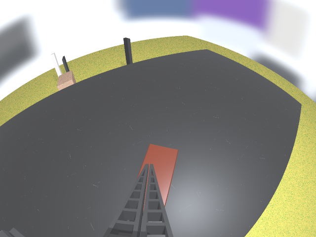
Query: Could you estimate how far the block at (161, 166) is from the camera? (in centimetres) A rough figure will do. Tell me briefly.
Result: Roughly 22cm.
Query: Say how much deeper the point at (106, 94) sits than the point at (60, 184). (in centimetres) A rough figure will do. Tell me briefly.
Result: The point at (106, 94) is farther by 24cm.
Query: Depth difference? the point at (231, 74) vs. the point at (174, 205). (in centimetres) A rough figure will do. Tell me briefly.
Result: By about 37cm.
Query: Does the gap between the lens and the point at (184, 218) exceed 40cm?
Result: No.
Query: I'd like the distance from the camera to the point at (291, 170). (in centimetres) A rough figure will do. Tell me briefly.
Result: The camera is 85cm from the point at (291, 170).
